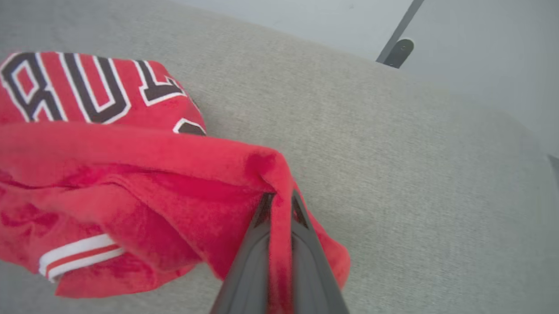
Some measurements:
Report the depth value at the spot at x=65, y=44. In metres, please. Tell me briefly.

Measured from the camera, the spot at x=65, y=44 is 0.238m away.

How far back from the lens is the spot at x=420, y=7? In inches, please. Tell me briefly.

The spot at x=420, y=7 sits 18.2in from the camera.

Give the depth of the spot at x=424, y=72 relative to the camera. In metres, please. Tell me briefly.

From the lens, the spot at x=424, y=72 is about 0.592m away.

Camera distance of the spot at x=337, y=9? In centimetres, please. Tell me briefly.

The spot at x=337, y=9 is at a depth of 45.0cm.

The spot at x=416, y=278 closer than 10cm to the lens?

No

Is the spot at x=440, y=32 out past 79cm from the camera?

No

